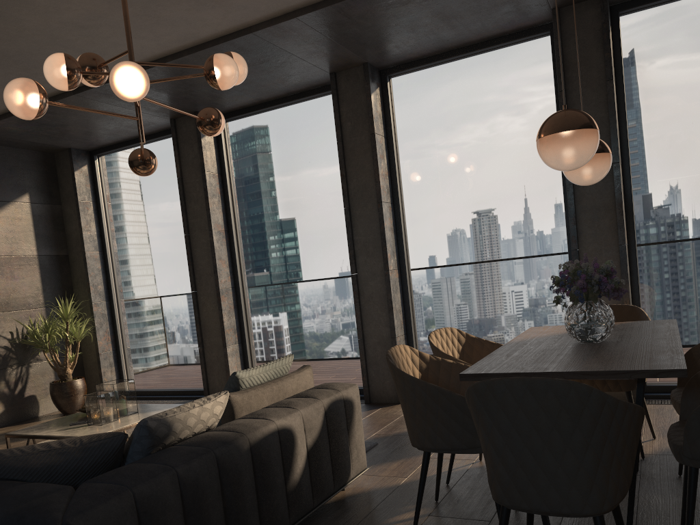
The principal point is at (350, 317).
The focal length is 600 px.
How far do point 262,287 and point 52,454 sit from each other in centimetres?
421

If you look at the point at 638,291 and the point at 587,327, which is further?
the point at 638,291

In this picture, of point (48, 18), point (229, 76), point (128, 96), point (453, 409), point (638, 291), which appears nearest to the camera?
point (453, 409)

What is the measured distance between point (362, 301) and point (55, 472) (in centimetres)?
359

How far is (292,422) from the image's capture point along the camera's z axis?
2816 mm

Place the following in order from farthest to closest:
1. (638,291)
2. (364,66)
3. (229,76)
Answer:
(364,66) > (638,291) > (229,76)

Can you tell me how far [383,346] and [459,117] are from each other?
2107mm

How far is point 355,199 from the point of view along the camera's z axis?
5.44 m

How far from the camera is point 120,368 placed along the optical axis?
737 cm

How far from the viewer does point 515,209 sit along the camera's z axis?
5078mm

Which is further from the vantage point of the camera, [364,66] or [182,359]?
[182,359]

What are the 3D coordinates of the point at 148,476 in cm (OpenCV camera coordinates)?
(-69, 54, 207)

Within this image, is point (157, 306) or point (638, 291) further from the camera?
point (157, 306)

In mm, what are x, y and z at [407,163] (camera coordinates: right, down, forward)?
(523, -1401, 5463)

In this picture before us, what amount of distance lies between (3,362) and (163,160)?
2.78m

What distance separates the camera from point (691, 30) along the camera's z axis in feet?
14.4

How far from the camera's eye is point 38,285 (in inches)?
271

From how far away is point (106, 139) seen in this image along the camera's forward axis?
6805 mm

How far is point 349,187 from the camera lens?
5457 millimetres

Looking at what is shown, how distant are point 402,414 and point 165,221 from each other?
365 centimetres

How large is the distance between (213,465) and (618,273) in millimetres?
3486

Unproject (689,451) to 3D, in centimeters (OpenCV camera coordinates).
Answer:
(119, 47, 212)

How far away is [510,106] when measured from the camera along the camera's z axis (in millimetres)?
5003
